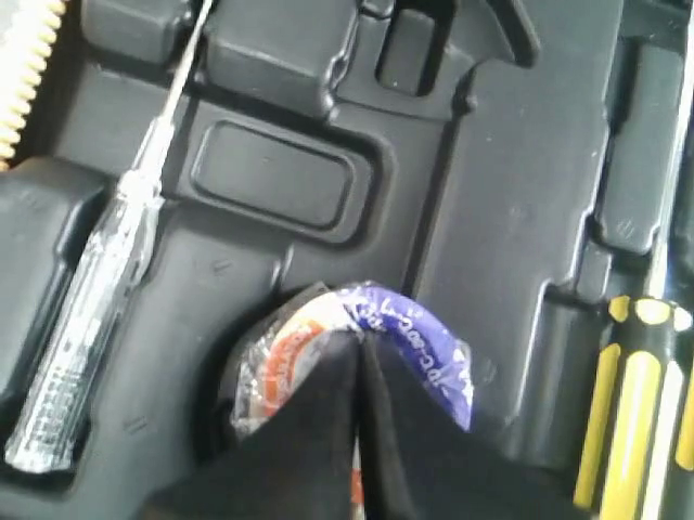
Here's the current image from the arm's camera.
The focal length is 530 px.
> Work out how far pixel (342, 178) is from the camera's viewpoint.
15.4 centimetres
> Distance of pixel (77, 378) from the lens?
12.7 centimetres
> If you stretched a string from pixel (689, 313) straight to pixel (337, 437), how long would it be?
12.5 centimetres
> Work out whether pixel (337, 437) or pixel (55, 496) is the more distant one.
pixel (55, 496)
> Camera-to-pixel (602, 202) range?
15.4 centimetres
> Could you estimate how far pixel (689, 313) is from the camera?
15.2 centimetres
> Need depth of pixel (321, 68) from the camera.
14.2 centimetres
